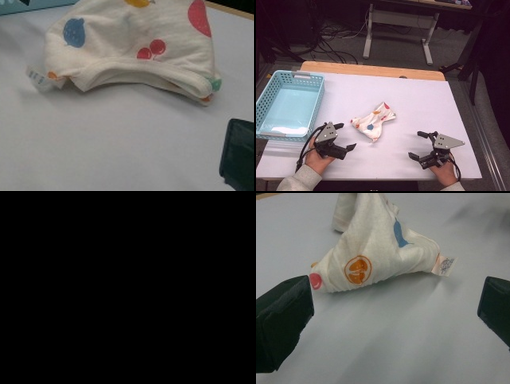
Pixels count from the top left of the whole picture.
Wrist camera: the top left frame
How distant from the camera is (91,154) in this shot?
17.7cm

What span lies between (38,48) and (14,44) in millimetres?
33

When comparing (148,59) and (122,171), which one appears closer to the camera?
(122,171)

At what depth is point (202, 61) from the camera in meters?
0.231

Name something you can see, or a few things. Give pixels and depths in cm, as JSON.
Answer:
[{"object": "cloth", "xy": [136, 41], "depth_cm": 24.3}]

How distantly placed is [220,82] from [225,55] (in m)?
0.114

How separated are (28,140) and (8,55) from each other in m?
0.146

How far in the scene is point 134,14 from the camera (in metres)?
0.237

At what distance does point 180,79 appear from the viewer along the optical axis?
0.230 meters

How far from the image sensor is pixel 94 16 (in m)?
0.238

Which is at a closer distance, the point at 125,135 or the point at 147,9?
the point at 125,135

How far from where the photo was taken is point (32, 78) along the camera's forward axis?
247 millimetres

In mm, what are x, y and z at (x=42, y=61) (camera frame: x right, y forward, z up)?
(-97, 279, 39)

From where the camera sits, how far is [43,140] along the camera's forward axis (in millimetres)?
181

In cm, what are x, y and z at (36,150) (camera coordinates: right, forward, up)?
(-6.5, 17.2, -4.0)

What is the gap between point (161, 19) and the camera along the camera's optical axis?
236 millimetres

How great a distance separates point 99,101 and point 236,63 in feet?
0.594

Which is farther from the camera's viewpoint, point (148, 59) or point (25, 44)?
point (25, 44)
